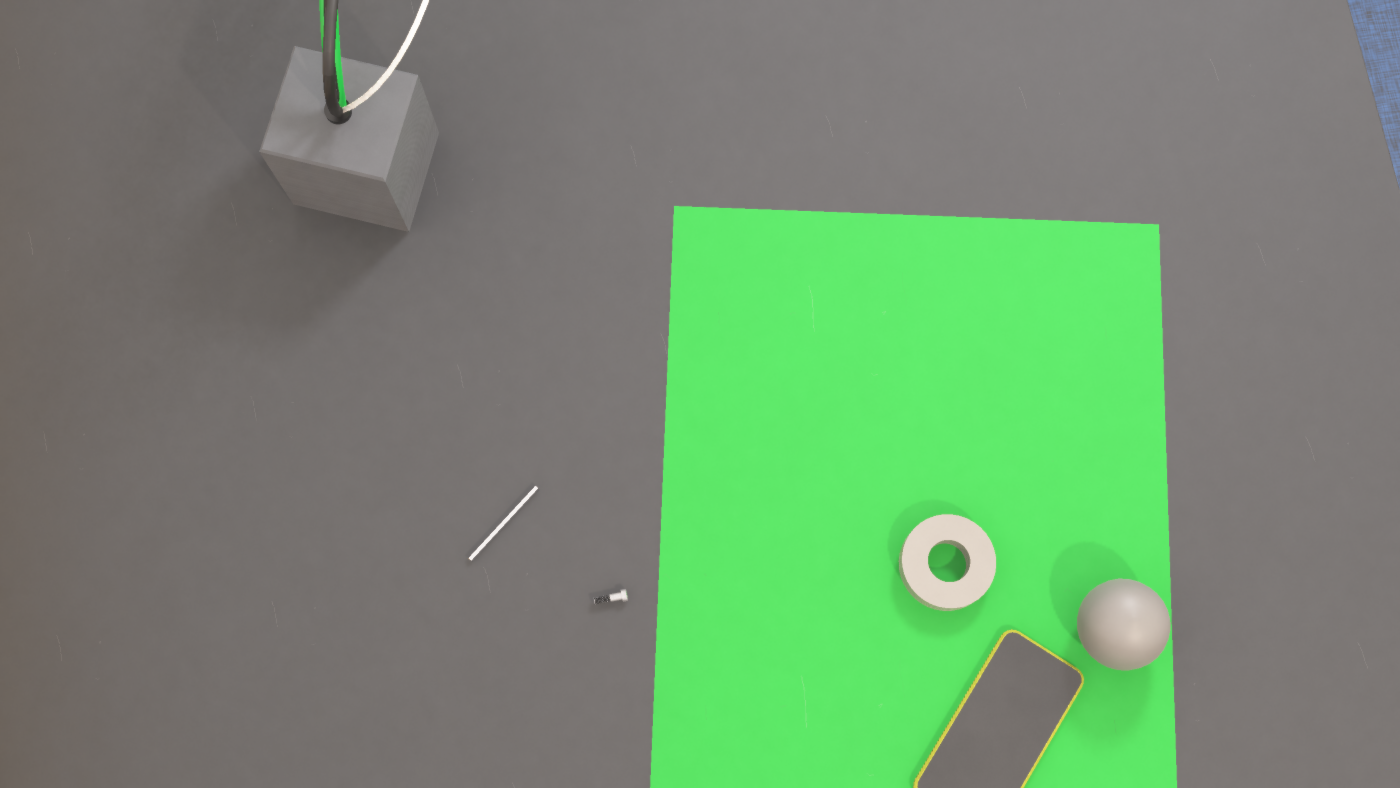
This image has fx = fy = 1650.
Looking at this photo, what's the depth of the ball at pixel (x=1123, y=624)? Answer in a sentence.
The camera is 1.18 m from the ball at pixel (x=1123, y=624).
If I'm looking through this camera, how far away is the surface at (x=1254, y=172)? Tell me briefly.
Maybe 1.33 m.
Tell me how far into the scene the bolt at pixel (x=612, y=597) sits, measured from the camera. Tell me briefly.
1.24 m, roughly.
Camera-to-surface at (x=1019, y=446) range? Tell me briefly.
Looks like 1.28 m.
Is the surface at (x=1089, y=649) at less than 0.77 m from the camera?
No.
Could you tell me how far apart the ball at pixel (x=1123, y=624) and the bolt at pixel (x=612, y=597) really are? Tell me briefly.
About 0.37 m.
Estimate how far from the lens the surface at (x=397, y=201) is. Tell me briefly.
Roughly 1.25 m.
